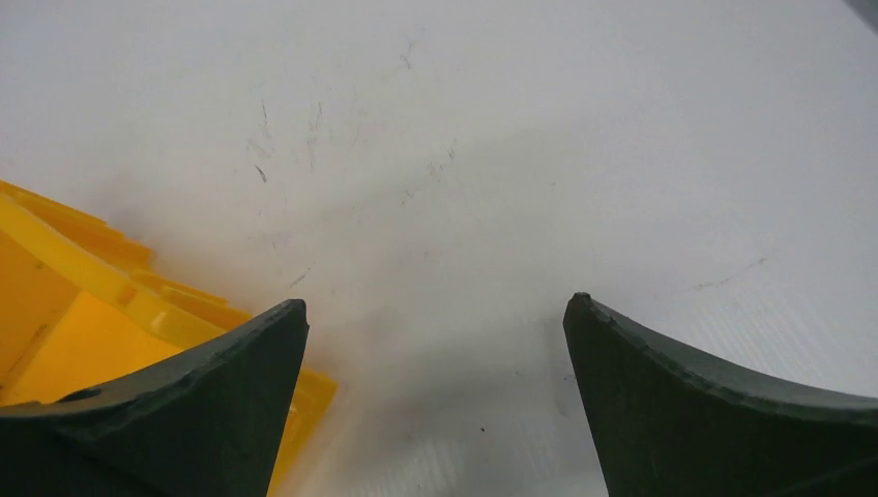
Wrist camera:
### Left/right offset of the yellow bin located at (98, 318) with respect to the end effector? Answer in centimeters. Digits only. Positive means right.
-17.9

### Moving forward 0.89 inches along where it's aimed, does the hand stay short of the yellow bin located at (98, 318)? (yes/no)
yes

